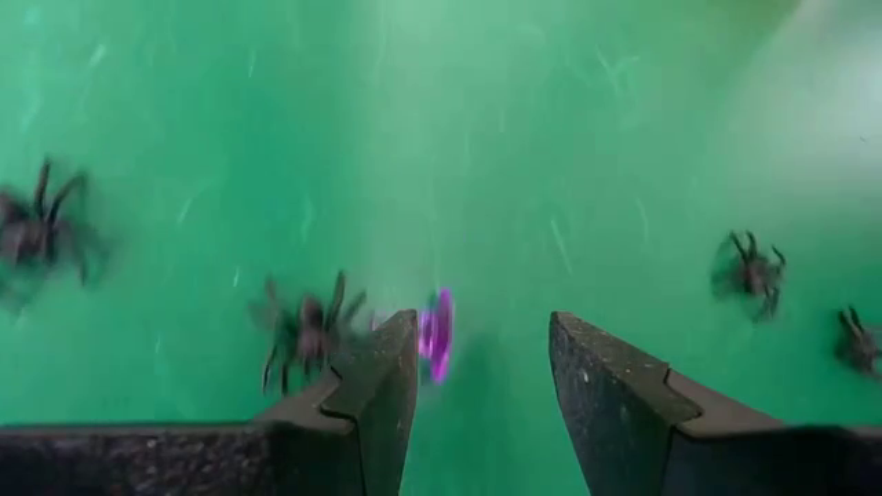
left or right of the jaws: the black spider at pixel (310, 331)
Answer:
Left
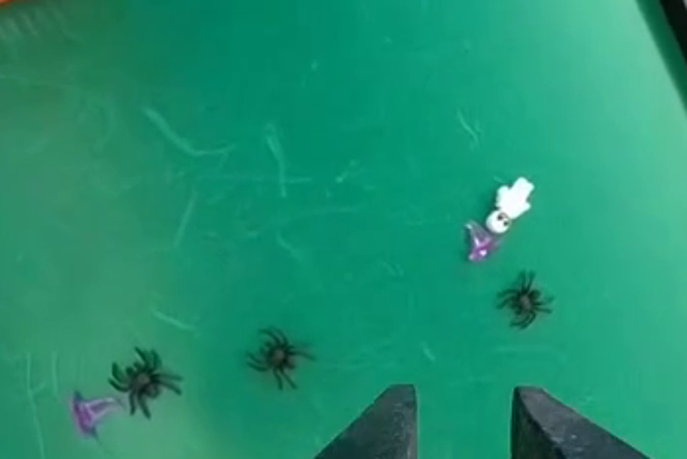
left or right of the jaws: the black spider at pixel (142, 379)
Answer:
Left
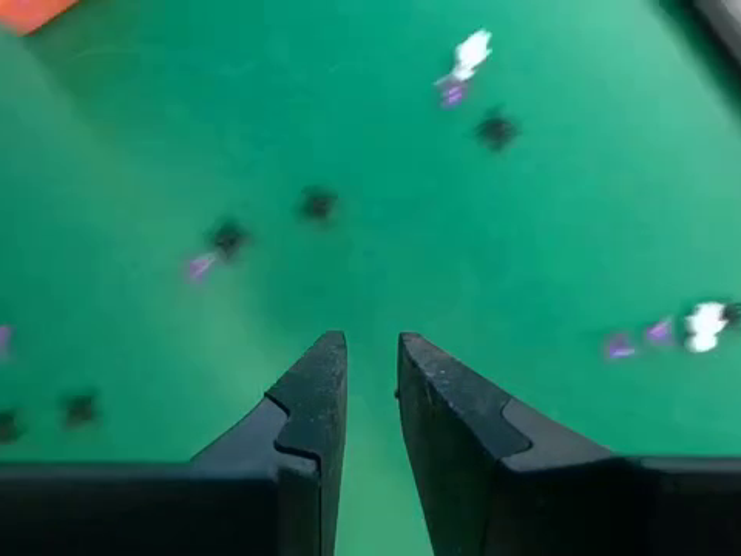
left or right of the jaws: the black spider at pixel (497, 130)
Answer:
Right
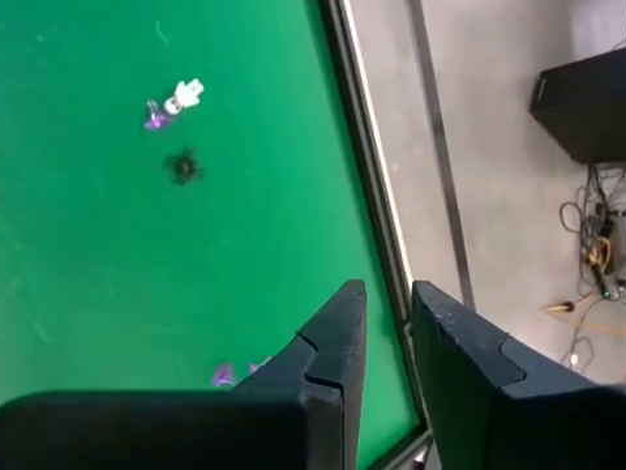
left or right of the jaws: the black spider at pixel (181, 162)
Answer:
Left
